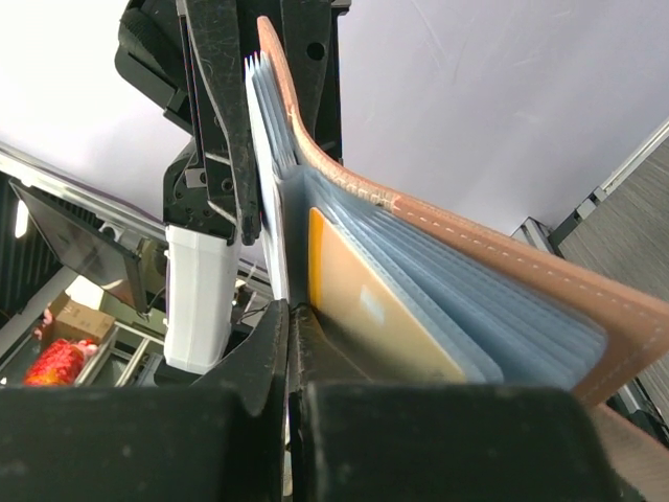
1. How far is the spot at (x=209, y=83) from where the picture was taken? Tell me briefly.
It's about 172 mm away.
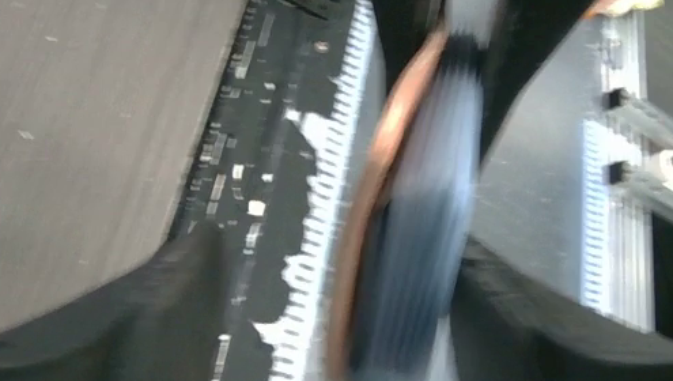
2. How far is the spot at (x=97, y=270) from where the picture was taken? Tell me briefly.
It's about 415 mm away.
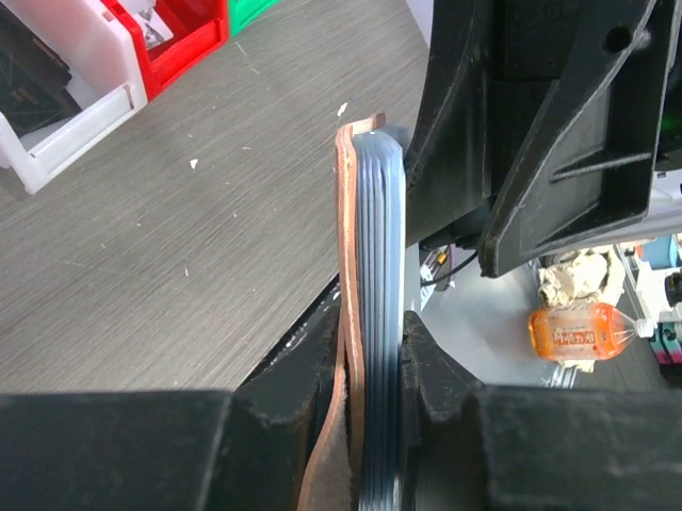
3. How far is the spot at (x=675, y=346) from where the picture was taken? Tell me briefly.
It's about 4143 mm away.
